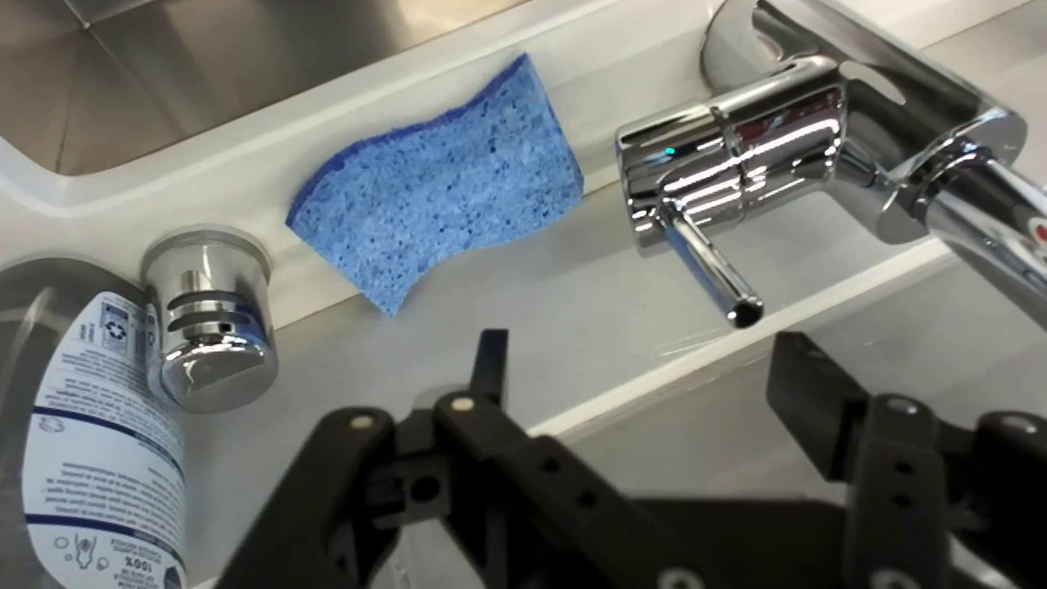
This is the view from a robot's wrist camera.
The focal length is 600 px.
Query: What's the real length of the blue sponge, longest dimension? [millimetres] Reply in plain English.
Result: The longest visible dimension of the blue sponge is 104mm.
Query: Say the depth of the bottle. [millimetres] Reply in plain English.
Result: The z-distance from the camera to the bottle is 170mm.
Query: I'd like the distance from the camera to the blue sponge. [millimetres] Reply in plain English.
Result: In camera coordinates, the blue sponge has a depth of 239mm.
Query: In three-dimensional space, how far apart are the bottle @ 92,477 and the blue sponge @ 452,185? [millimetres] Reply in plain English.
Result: Going straight from the bottle @ 92,477 to the blue sponge @ 452,185 covers 150mm.
